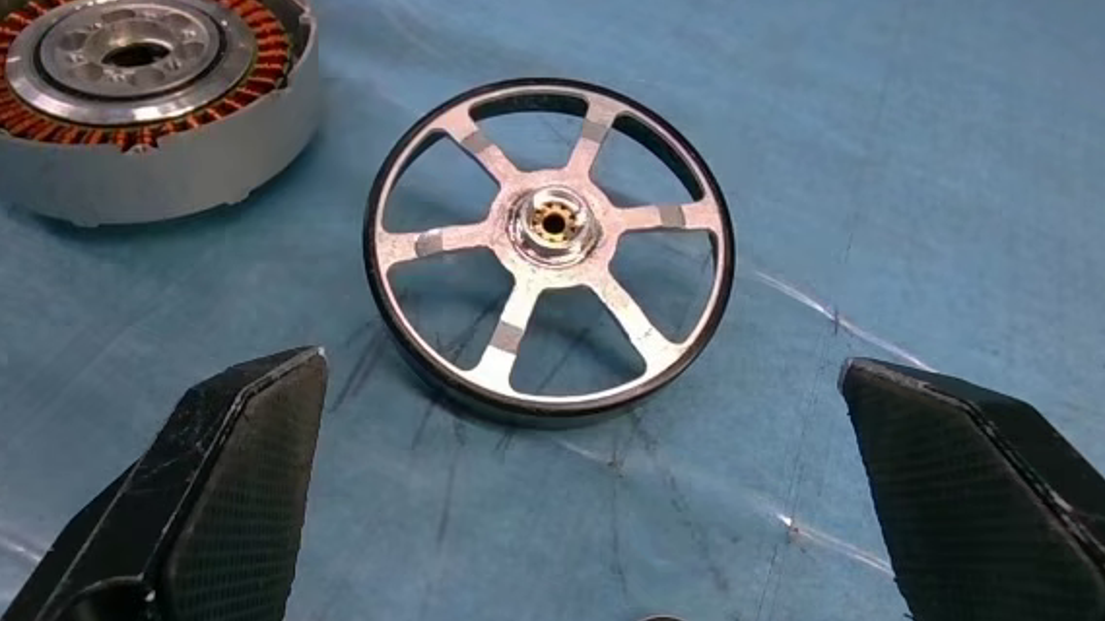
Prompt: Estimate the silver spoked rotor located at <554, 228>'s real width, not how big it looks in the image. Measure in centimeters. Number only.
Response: 8.4

